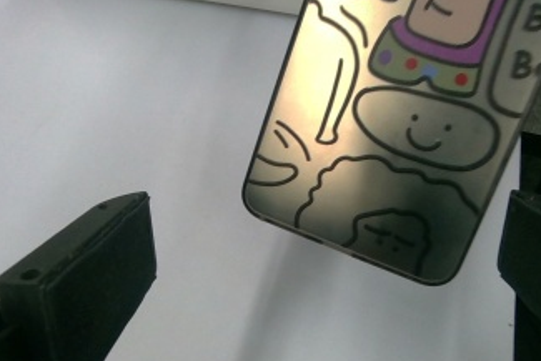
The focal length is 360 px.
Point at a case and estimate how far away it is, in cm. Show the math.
Location: (385, 140)
Opposite edges: (289, 49), (515, 139)
Size in the image = sqrt((515 - 289)**2 + (139 - 49)**2) = 243 px
Physical size ~ 7.7 cm
Distance from the camera = focal length * physical size / size in the image = 360 * 7.7 / 243 = 11.4 cm
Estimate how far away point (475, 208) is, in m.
0.114
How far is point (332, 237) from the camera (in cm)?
12.6
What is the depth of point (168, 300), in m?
0.176
